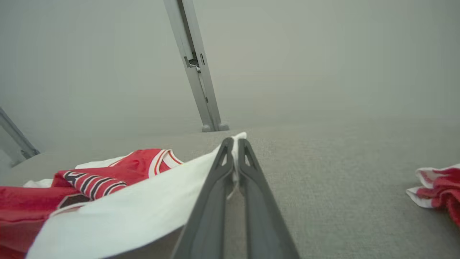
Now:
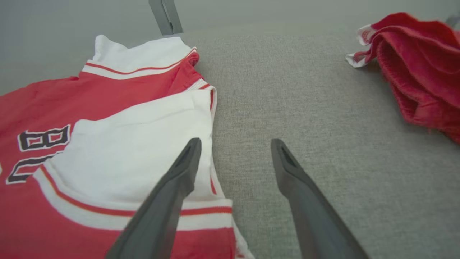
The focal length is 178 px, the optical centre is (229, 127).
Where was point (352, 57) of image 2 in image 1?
[414, 193]
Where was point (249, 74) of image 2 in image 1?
[308, 208]
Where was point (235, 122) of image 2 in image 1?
out of view
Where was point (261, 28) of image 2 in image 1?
[304, 138]
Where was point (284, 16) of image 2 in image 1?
[312, 104]
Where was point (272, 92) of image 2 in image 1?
[340, 240]
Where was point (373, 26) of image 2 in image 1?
[435, 172]
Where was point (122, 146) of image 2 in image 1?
out of view
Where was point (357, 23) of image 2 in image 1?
[401, 135]
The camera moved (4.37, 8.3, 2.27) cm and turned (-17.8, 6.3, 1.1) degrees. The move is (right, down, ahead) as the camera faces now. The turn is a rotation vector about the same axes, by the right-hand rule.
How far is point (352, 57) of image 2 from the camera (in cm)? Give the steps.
In image 1: (414, 193)
Lens distortion: too large to triangulate
Depth by eye ≈ 19.3 cm
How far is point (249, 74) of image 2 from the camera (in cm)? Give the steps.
In image 1: (308, 208)
Lens distortion: small
Without the rotation = (308, 208) rotated by (17.8, -6.3, -1.1) degrees = (281, 145)
Parallax in y = 145 - 74 = 71 px
Pixels from centre = 145 - 127 = 18 px
Depth = (focal length × move down - pixels from centre × move ahead) / parallax = (178 × 8.3 - 18 × 2.27) / 71 = (1477.4 - 40.86) / 71 = 1436.54 / 71 = 20.2 cm
